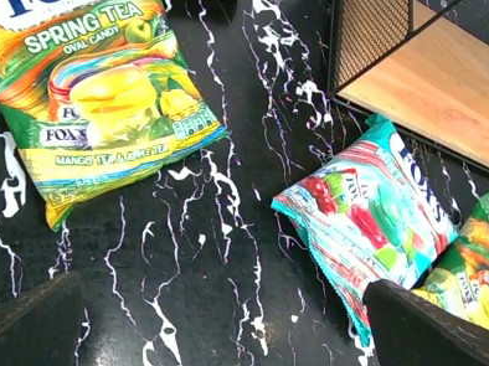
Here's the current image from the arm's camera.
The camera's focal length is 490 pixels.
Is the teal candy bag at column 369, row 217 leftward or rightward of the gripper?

Right, that's it.

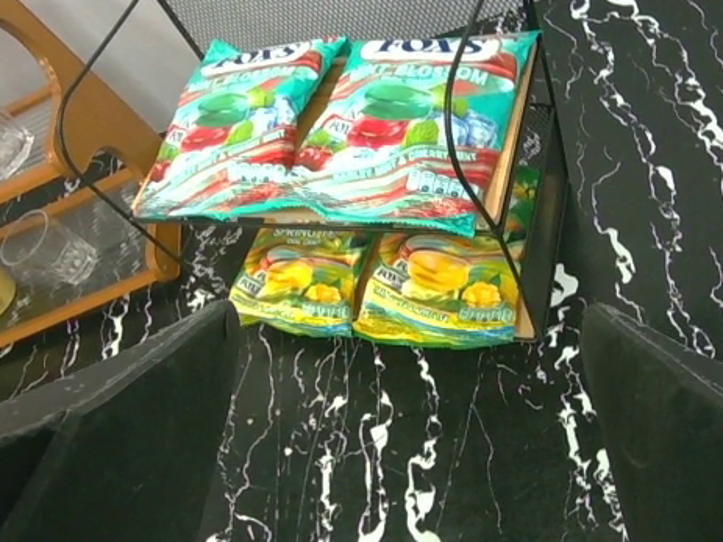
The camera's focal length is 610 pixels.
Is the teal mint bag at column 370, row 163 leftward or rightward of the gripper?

Left, that's it.

